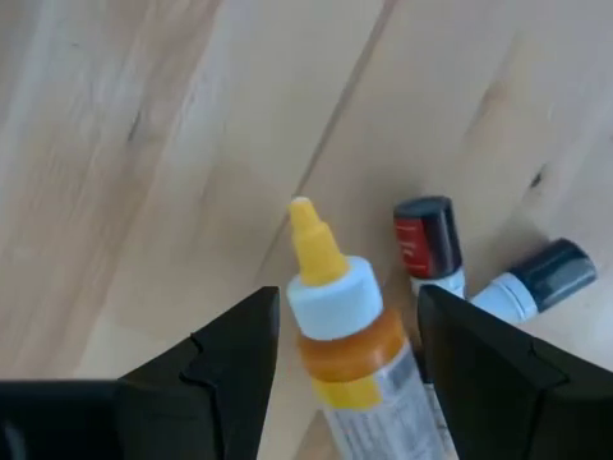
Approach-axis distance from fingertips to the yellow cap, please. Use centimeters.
approx. 1.2 cm
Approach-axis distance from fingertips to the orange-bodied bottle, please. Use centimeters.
approx. 0.5 cm
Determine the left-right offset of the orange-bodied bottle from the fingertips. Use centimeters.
0.2 cm right
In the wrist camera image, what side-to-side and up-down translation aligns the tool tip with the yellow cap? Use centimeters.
0.8 cm left, then 0.8 cm up
